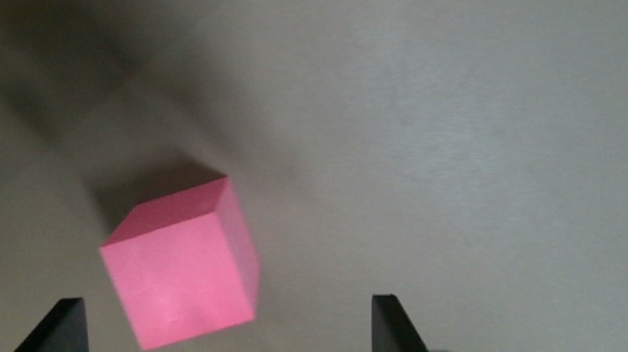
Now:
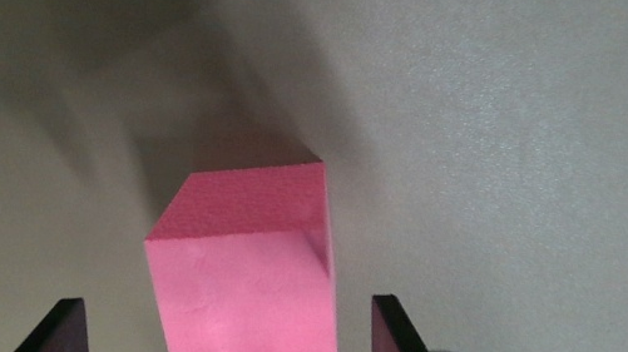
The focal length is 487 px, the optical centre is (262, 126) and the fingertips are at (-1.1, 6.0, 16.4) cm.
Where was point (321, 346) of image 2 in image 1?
[236, 298]
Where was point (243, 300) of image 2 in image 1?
[176, 276]
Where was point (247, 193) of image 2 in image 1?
[171, 206]
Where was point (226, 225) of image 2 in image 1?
[155, 226]
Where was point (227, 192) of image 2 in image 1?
[157, 208]
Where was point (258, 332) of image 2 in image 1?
[191, 298]
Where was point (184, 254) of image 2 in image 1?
[129, 252]
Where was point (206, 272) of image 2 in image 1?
[146, 261]
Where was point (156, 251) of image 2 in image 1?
[109, 253]
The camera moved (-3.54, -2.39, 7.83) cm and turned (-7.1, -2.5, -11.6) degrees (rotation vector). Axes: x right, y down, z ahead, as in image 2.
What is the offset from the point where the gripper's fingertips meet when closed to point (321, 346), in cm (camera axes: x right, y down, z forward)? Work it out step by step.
Match in image 1: (236, 298)
Lens distortion: small
Corrected for the turn = (236, 298) rotated by (7.1, 2.5, 11.6) degrees = (231, 226)
Shift in y = 226 − 346 = -120 px
Pixels from centre = 226 − 126 = 100 px
Depth = (focal length × move down − pixels from centre × move ahead) / shift = (487 × (-2.39) − 100 × 7.83) / (-120) = (-1163.93 − 783) / (-120) = -1946.93 / (-120) = 16.2 cm
Right of the camera = (x − centre x) × depth / focal length = (321 − 262) × 16.2 / 487 = 2.0 cm
Down from the camera = (y − centre y) × depth / focal length = (346 − 126) × 16.2 / 487 = 7.3 cm
Offset = (right, down, depth) − fingertips = (2.0, 7.3, 16.2) − (-1.1, 6.0, 16.4) = (3.1, 1.3, -0.2) cm
Between the fingers? maybe
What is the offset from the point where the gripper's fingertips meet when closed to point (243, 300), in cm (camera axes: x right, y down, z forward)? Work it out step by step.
Match in image 1: (176, 276)
Lens distortion: small
Corrected for the turn = (176, 276) rotated by (7.1, 2.5, 11.6) degrees = (178, 194)
Shift in y = 194 − 300 = -106 px
Pixels from centre = 194 − 126 = 68 px
Depth = (focal length × move down − pixels from centre × move ahead) / shift = (487 × (-2.39) − 68 × 7.83) / (-106) = (-1163.93 − 532.44) / (-106) = -1696.37 / (-106) = 16.0 cm
Right of the camera = (x − centre x) × depth / focal length = (243 − 262) × 16.0 / 487 = -0.6 cm
Down from the camera = (y − centre y) × depth / focal length = (300 − 126) × 16.0 / 487 = 5.7 cm
Offset = (right, down, depth) − fingertips = (-0.6, 5.7, 16.0) − (-1.1, 6.0, 16.4) = (0.5, -0.3, -0.4) cm
Between the fingers? yes
